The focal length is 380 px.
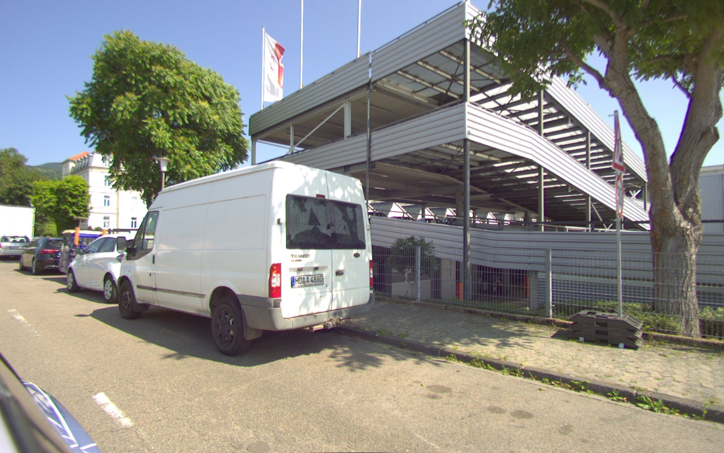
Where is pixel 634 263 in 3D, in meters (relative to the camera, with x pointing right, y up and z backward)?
(6.68, -0.90, -9.03)

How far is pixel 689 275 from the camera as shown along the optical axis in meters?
6.47

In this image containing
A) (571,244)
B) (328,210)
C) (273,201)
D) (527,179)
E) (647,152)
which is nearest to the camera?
(273,201)

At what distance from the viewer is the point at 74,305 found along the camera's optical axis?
8.04 m

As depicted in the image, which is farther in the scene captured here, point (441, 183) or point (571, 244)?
point (441, 183)

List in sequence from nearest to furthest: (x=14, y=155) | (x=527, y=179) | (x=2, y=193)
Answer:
(x=527, y=179) < (x=2, y=193) < (x=14, y=155)

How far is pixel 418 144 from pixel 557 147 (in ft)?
22.2

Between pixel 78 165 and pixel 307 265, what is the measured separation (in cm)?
8948

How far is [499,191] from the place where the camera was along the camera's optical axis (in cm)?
1988

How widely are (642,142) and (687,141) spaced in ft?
6.32

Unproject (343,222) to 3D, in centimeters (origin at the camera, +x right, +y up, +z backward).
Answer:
(-17, 4, -501)

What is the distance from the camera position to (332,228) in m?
4.87

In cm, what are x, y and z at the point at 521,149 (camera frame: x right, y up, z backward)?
(586, 260, -1334)

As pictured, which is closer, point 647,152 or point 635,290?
point 647,152

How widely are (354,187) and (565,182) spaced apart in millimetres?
14296

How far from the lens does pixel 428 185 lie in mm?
21486

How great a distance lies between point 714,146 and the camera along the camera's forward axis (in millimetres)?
6446

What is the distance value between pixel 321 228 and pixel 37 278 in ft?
46.9

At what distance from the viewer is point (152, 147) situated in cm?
1918

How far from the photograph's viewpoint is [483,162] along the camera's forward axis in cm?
1536

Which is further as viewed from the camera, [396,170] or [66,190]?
[66,190]

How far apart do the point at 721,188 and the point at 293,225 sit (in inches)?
1996

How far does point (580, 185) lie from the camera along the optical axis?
16.9 m
